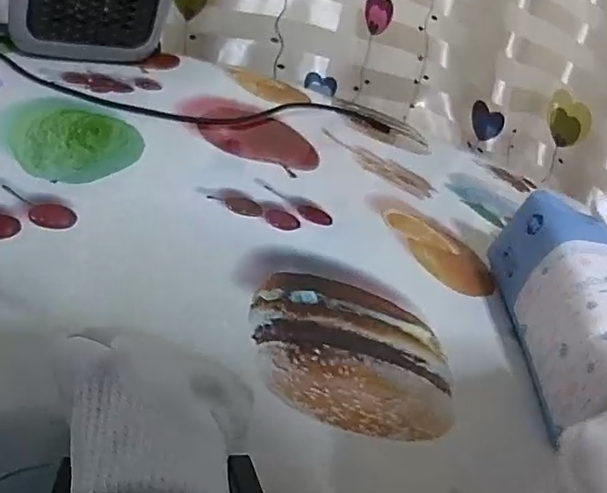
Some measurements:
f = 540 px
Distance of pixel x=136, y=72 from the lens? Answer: In camera coordinates, pixel x=136, y=72 has a depth of 38.3 centimetres.
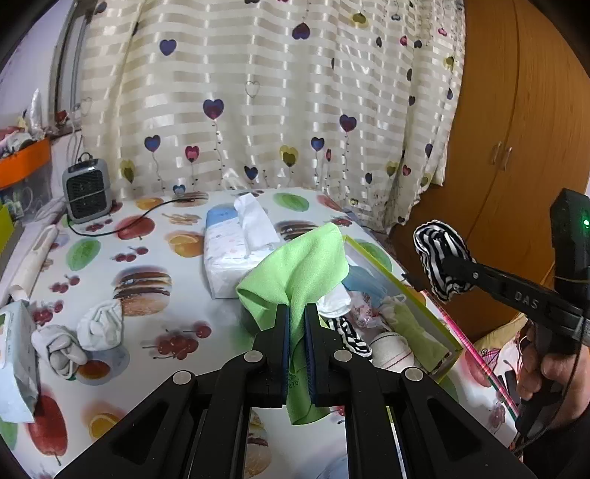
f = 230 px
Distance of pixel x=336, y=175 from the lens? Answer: In camera coordinates, pixel x=336, y=175 has a depth of 84.7 centimetres.
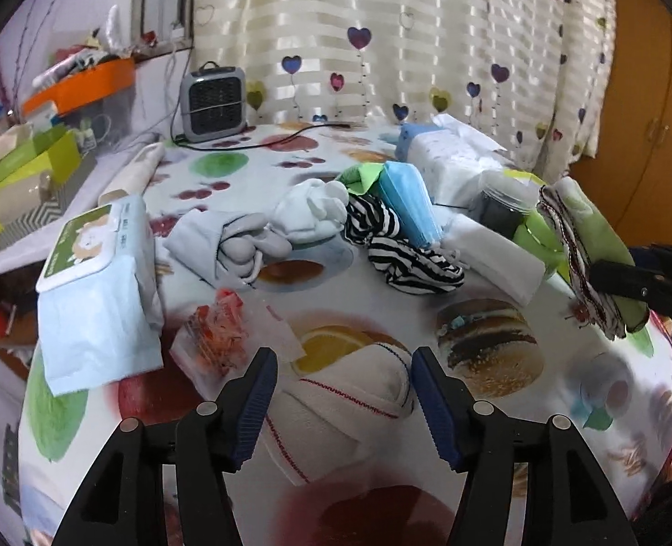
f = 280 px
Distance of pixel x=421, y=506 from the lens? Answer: In camera coordinates, pixel x=421, y=506 has a depth of 10.3 centimetres.
